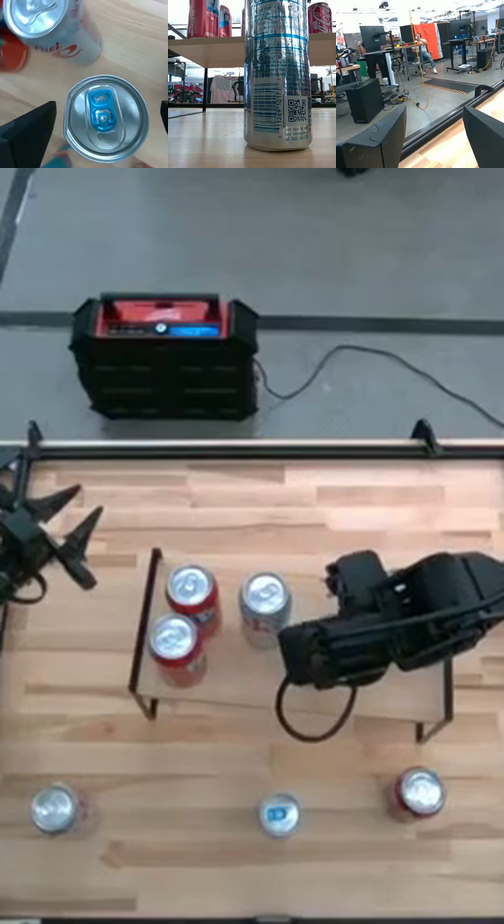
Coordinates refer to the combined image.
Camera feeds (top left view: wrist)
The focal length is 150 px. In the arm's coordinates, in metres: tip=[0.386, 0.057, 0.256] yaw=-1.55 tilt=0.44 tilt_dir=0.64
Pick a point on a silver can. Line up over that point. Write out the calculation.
Silver can: pixel (52, 28)
Spot straight below the gripper: (126, 96)
Offset right in the image ≈ -0.043 m
Offset up in the image ≈ 0.058 m
Image right, in the arm's axes = (cos(yaw), sin(yaw)) = (cos(-1.55), sin(-1.55)) = (0.021, -1.000)
Image up, in the arm's axes = (-sin(yaw), cos(yaw)) = (1.000, 0.021)
Move = offset right × image right + offset up × image up = -0.043 × (0.021, -1.000) + 0.058 × (1.000, 0.021) = (0.057, 0.044) m
New position = tip + move = (0.386, 0.057) + (0.057, 0.044) = (0.443, 0.101) m
Distance to move = √(0.057² + 0.044²) = 0.072 m
Lined up already (within 0.02 m)? 0.072 ≥ 0.02, so no
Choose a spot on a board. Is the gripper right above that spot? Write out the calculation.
Board: pixel (136, 42)
Spot straight below the gripper: (126, 96)
Offset right in the image ≈ 0.013 m
Offset up in the image ≈ 0.078 m
Image right, in the arm's axes = (cos(yaw), sin(yaw)) = (cos(-1.55), sin(-1.55)) = (0.021, -1.000)
Image up, in the arm's axes = (-sin(yaw), cos(yaw)) = (1.000, 0.021)
Move = offset right × image right + offset up × image up = 0.013 × (0.021, -1.000) + 0.078 × (1.000, 0.021) = (0.078, -0.011) m
New position = tip + move = (0.386, 0.057) + (0.078, -0.011) = (0.464, 0.046) m
Distance to move = √(0.078² + (-0.011)²) = 0.079 m
Lined up (within 0.02 m)? 0.079 ≥ 0.02, so no
